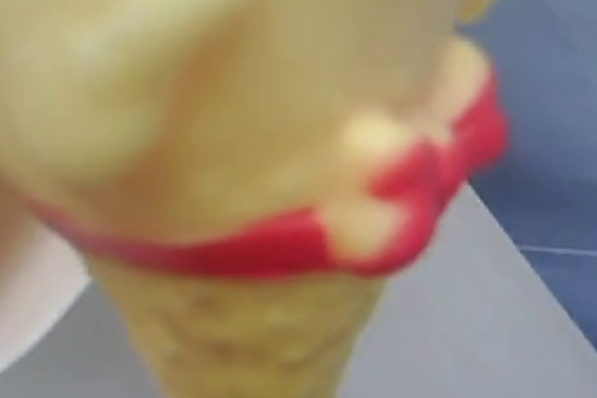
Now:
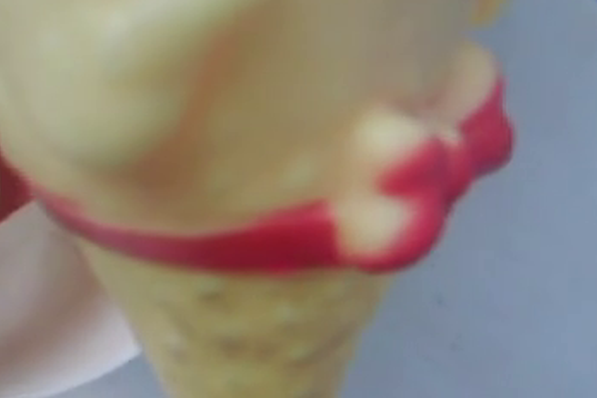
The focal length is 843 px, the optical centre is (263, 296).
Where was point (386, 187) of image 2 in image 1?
moved
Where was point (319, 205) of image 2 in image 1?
moved
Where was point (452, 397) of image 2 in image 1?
out of view
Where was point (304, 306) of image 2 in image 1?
moved
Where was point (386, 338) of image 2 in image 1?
hidden
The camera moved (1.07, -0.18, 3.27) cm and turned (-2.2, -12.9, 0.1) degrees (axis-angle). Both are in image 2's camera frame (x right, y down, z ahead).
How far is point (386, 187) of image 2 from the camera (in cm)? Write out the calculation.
In image 1: it moved, so can't triangulate
Estimated depth ≈ 6.8 cm
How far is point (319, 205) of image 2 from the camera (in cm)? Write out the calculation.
In image 1: it moved, so can't triangulate
Estimated depth ≈ 6.9 cm
